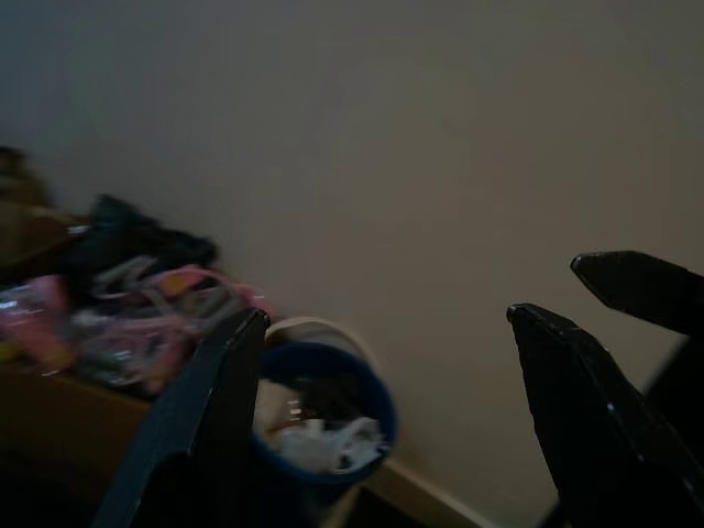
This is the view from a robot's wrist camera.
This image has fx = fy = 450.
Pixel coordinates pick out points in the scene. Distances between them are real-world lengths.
Input: Any idea how far point <331, 475> is from point <348, 398>?
Output: That's roughly 6.9 in.
Input: Is the camera closer to point <197, 430> than to point <348, 398>? Yes or no?
Output: Yes
Input: If I'm looking through this camera, how far away is point <189, 440>?
Output: About 2.6 in from the camera.
Input: From where the camera stands, is point <627, 264> or point <331, 475> closer?
Output: Point <627, 264>, I think.
Input: Let me check the distance from point <627, 264> to point <197, 430>.
Output: I get 9.4 in.
Input: For this image, determine the depth of point <541, 317>.
Output: It's roughly 3.9 in from the lens.
Input: Calculate the distance from point <541, 317> to point <189, 440>.
Output: roughly 2.9 in
